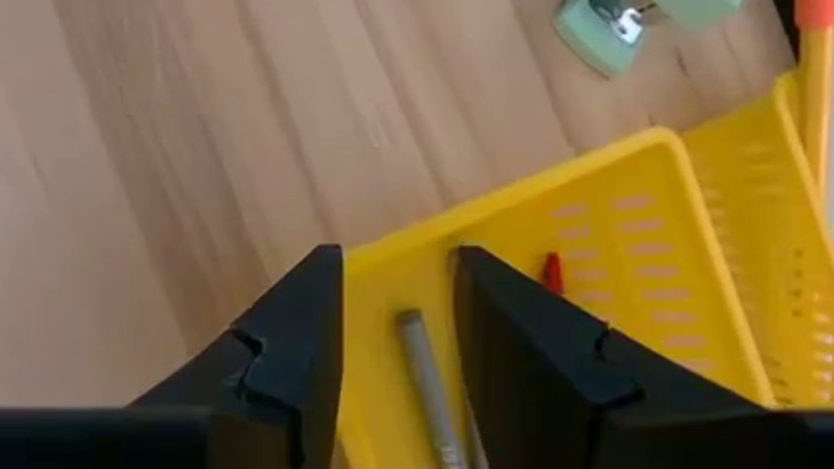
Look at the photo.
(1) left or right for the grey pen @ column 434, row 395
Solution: right
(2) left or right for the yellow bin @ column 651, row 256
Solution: right
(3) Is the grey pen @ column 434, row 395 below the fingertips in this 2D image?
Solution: yes
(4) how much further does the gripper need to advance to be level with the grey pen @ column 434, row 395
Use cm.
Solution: around 6.0 centimetres
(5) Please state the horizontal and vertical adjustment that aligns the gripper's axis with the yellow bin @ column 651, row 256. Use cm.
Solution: right: 7.8 centimetres, then down: 3.8 centimetres
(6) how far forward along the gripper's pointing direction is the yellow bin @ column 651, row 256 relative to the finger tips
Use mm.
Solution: around 72 millimetres
